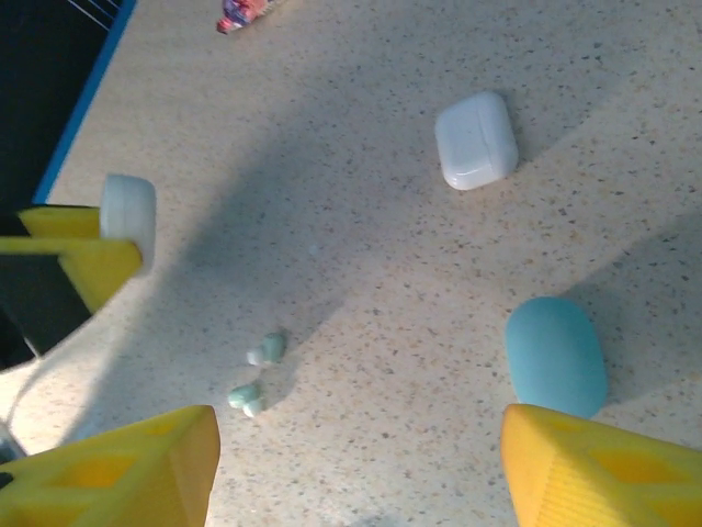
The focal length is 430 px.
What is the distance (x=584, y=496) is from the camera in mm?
61

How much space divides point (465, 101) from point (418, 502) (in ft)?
0.768

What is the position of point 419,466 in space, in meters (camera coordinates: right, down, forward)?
(0.037, 0.110, 0.237)

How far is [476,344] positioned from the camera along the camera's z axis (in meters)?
0.240

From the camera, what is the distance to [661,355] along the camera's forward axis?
0.197 metres

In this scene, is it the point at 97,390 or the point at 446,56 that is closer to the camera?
the point at 446,56

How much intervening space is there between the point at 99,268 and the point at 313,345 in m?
0.138

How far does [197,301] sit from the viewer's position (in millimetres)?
362

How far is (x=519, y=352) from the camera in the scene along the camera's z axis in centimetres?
20.3

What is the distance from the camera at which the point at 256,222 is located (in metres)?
0.353

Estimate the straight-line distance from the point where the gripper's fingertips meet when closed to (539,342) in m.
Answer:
0.136

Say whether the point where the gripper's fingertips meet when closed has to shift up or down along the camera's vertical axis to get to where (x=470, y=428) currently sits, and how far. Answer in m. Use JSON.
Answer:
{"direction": "down", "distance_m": 0.052}

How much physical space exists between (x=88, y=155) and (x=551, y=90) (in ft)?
1.761

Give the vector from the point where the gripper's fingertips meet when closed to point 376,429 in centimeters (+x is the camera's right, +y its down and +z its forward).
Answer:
(1.3, 6.1, 16.1)

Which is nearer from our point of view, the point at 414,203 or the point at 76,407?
the point at 414,203

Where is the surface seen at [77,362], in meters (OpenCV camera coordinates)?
(-0.276, 0.095, 0.427)

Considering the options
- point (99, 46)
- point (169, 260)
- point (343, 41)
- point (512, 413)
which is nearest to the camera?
point (512, 413)

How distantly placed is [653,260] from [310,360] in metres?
0.205

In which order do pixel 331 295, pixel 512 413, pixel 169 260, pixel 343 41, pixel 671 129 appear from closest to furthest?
pixel 512 413 < pixel 671 129 < pixel 331 295 < pixel 343 41 < pixel 169 260

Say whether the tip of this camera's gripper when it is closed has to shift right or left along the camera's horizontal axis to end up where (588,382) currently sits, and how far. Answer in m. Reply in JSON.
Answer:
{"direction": "right", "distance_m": 0.102}

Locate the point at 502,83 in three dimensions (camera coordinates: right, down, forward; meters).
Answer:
(0.097, -0.119, 0.275)

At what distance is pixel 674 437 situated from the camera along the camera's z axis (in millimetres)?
187

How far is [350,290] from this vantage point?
29.0cm

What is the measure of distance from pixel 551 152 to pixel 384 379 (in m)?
0.166

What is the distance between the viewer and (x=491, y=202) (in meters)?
0.258

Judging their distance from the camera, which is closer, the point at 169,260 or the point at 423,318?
the point at 423,318

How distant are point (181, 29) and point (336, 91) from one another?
286 millimetres
